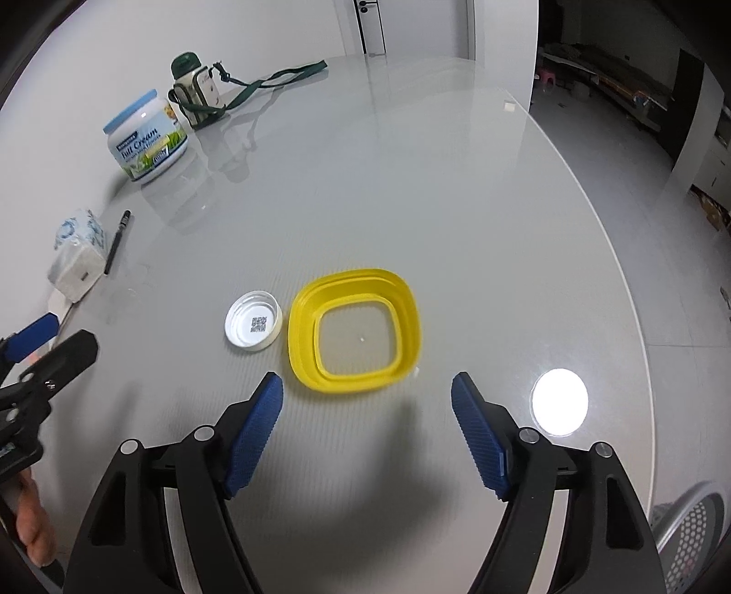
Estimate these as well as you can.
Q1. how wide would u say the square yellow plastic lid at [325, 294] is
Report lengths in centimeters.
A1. about 7.3 centimeters

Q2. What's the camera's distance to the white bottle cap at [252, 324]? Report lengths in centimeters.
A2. about 17.9 centimeters

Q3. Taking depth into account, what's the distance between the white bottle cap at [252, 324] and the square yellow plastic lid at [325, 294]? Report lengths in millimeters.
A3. about 56 millimeters

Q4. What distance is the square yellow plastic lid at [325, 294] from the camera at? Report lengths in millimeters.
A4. about 170 millimeters

